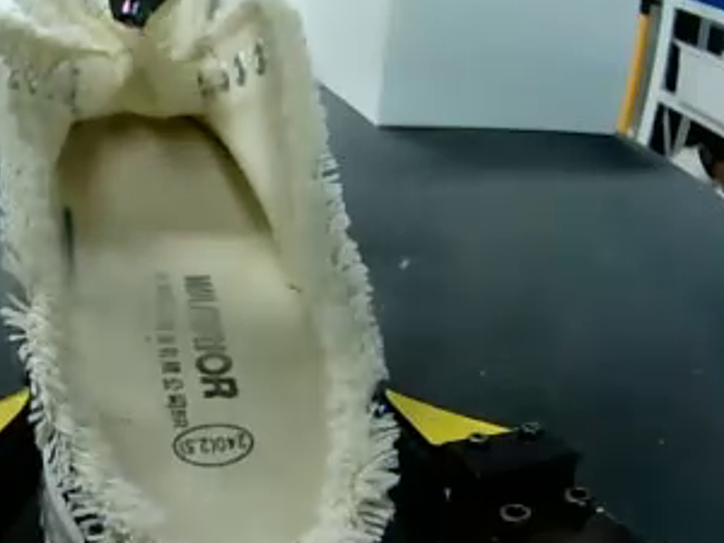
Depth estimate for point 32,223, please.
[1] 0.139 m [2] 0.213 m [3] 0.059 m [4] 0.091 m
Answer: 4
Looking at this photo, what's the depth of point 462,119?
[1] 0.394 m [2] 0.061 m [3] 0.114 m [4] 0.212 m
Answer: 1
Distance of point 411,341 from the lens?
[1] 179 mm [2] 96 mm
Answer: 1
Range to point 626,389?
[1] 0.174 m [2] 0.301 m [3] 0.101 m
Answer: 1
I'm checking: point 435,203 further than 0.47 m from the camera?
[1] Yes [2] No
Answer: 2
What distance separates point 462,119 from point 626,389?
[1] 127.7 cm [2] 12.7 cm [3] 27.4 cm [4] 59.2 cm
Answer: 3
